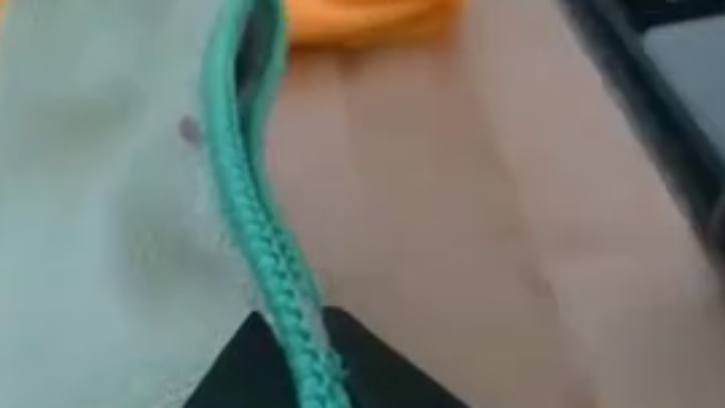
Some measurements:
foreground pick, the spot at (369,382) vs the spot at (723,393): spot at (369,382)
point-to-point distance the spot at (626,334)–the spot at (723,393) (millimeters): 26
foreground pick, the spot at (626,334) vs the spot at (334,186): spot at (626,334)
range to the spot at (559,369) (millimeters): 232
